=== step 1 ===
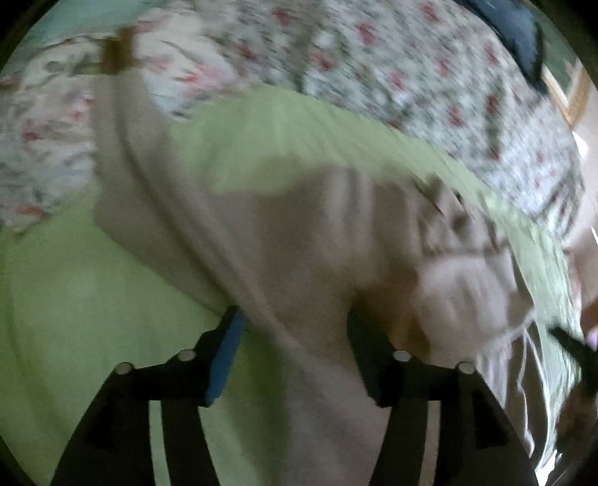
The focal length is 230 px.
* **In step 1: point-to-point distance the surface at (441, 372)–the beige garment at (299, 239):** 148 millimetres
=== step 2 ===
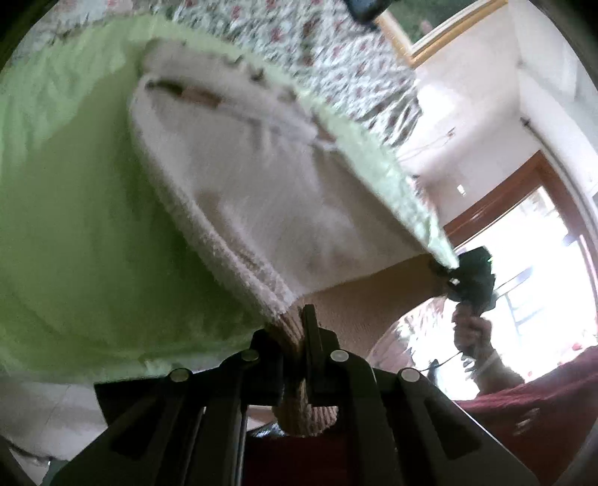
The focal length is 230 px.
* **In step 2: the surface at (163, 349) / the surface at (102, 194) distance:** 122 millimetres
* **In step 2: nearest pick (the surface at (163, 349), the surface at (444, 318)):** The surface at (163, 349)
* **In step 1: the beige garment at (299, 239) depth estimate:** 192 millimetres
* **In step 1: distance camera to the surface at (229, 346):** 90 millimetres
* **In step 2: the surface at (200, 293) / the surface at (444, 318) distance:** 1827 millimetres
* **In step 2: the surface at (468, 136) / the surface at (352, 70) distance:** 1454 millimetres
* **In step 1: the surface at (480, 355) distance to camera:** 184 millimetres
